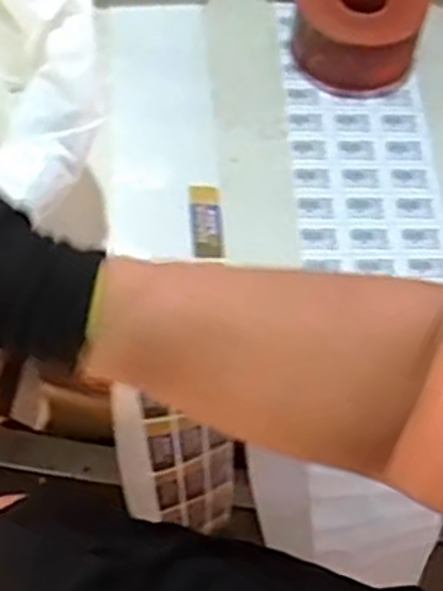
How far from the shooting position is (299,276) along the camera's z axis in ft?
1.298

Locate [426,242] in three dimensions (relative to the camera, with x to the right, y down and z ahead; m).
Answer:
(0.142, -0.036, 0.573)

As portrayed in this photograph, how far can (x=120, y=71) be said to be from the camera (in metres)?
0.627

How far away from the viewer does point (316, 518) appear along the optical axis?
62.4cm

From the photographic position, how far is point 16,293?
365 mm

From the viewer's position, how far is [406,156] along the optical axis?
2.031 feet

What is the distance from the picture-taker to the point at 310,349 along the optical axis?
0.369 m

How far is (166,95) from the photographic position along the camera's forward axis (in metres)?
0.625

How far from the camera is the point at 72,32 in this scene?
48.4 centimetres

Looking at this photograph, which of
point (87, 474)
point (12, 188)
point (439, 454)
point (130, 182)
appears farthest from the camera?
point (87, 474)

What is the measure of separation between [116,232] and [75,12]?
0.487 feet

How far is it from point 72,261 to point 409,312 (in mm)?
159

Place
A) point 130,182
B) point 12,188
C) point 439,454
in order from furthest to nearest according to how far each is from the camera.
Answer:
point 130,182 → point 12,188 → point 439,454

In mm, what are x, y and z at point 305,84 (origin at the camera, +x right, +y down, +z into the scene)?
(65, -163, 652)

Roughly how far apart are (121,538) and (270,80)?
1.263 ft

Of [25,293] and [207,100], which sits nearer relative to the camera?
[25,293]

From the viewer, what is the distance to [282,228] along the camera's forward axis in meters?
0.576

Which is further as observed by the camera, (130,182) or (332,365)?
(130,182)

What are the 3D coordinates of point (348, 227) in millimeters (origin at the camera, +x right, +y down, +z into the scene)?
(90, -48, 584)

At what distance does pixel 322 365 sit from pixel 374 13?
14.76 inches

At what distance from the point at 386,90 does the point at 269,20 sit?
0.383ft

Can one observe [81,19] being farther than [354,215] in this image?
No

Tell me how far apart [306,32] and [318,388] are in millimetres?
379
